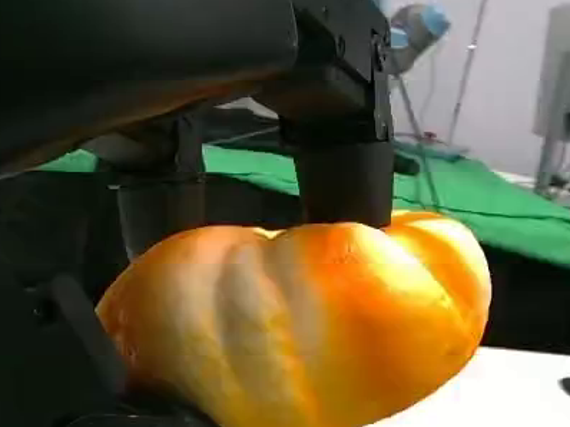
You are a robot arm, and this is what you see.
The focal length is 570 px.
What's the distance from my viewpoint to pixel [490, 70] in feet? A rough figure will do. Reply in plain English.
7 ft, roughly.

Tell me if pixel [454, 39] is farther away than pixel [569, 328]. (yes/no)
Yes.

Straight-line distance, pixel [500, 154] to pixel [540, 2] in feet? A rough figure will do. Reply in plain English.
They're about 2 ft apart.

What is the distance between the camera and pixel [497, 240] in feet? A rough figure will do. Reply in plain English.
Maybe 3 ft.

